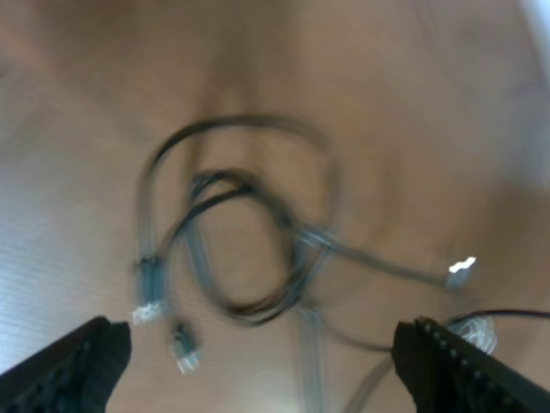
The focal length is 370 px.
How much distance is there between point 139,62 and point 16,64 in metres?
0.058

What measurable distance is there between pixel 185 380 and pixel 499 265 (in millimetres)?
524

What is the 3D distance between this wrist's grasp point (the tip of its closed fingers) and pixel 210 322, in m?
0.203

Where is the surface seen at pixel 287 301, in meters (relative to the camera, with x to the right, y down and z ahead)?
(0.010, 0.083, 0.329)

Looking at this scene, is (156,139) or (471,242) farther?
(471,242)

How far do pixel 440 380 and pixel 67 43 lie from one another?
0.208m

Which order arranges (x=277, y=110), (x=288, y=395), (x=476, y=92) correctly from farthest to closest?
(x=476, y=92)
(x=288, y=395)
(x=277, y=110)

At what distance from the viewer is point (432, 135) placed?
15.18 inches

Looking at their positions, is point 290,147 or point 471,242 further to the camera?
point 471,242

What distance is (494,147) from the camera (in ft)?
1.540

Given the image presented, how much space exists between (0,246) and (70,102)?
0.083m

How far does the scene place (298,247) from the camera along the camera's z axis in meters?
0.317

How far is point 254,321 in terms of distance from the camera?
313 millimetres

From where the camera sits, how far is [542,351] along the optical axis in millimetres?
774

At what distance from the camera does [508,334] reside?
0.718m

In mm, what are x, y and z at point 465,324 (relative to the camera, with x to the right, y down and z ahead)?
(295, 182, 580)

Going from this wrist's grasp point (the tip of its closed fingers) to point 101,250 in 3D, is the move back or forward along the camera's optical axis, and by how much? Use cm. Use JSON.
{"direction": "forward", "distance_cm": 12.5}

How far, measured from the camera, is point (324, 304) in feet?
1.185

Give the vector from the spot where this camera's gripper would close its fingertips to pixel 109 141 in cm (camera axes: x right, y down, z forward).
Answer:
(-8.9, -7.0, 11.0)

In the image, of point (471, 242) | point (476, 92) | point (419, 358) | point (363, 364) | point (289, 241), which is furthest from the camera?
point (471, 242)

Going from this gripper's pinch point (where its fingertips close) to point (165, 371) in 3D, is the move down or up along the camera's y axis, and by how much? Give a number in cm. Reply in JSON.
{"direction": "down", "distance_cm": 8.8}

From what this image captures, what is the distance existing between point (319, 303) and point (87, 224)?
224 mm

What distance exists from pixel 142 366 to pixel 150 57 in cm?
20.6

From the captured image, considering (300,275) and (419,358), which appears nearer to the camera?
(419,358)

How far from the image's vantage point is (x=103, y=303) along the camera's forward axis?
23.0 cm

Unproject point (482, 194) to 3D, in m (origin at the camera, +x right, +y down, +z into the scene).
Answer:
(0.269, -0.016, 0.488)

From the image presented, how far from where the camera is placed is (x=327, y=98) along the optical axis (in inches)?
11.36
